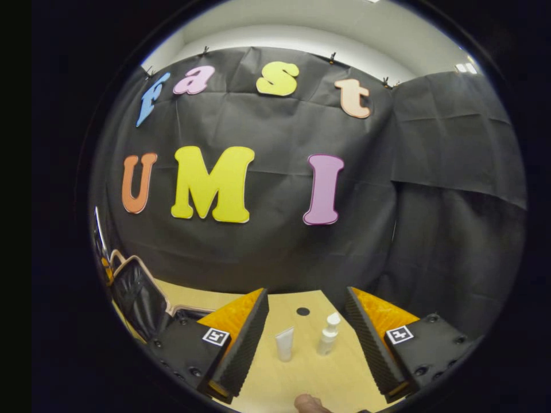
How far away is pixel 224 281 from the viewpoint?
0.755 metres

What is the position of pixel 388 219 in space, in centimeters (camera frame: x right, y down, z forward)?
(58.2, 6.8, 84.6)

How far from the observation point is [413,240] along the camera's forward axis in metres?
0.742

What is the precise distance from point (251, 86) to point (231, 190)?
541 mm

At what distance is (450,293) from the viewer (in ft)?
1.564

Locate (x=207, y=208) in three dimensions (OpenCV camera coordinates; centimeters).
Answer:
(-27.0, 0.3, 71.5)

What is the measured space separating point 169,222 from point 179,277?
0.933 feet

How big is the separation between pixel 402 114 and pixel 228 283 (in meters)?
1.363

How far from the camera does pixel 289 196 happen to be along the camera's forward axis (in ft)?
2.436

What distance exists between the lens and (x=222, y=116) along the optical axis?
69.8cm

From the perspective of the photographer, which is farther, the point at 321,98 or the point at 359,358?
the point at 321,98

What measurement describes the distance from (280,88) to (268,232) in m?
0.729

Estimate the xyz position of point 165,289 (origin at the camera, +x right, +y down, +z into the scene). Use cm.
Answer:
(-54.2, 41.4, 68.7)

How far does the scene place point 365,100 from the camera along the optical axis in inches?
30.85

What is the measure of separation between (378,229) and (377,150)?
46.8 cm

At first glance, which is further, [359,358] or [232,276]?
[232,276]

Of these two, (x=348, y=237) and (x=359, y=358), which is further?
(x=348, y=237)

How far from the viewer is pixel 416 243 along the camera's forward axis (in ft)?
2.367

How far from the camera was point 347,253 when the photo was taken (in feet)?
2.705

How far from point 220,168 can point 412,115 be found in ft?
3.386

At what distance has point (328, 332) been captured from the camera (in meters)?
0.370
